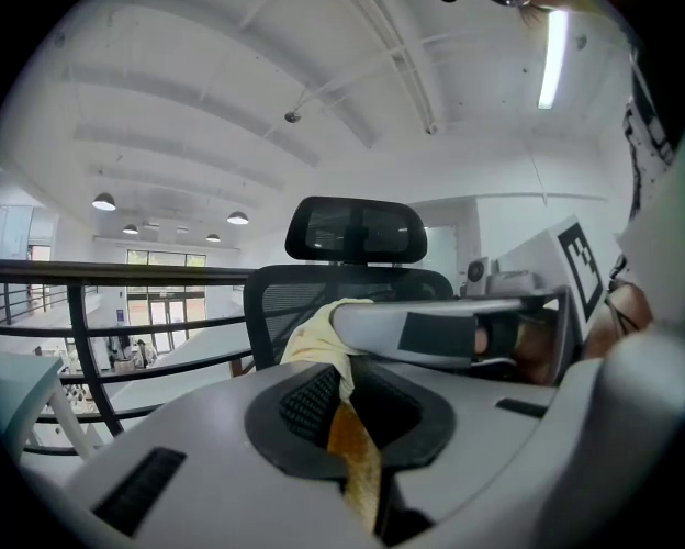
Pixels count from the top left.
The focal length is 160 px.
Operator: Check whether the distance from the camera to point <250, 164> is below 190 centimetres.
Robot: no
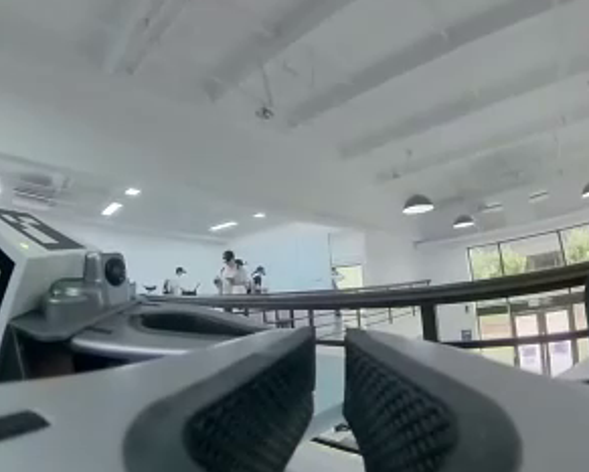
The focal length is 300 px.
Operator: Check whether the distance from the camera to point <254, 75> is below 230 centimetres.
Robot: no
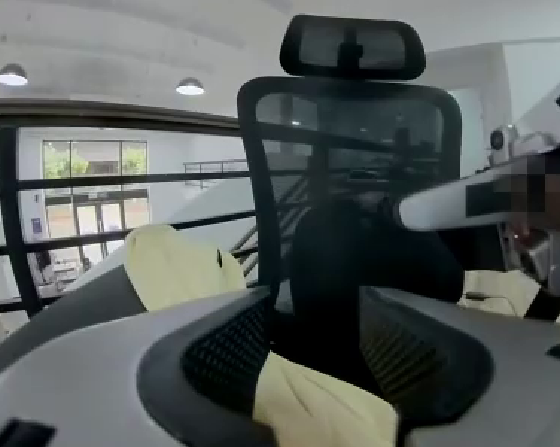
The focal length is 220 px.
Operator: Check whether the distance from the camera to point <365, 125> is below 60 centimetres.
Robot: yes
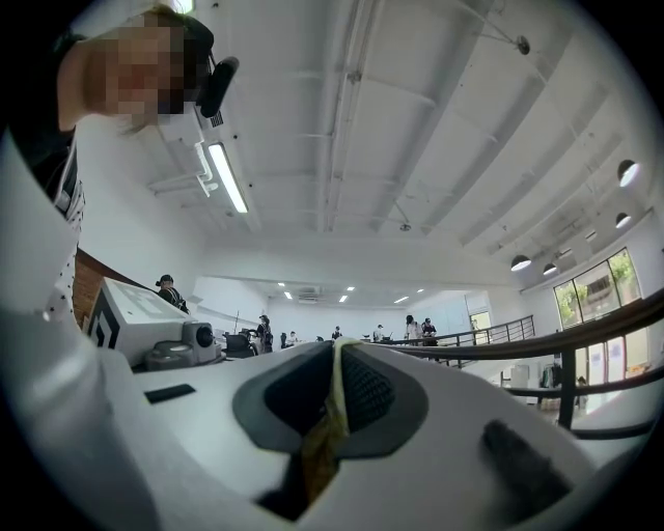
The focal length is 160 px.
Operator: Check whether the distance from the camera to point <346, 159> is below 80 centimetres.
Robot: no
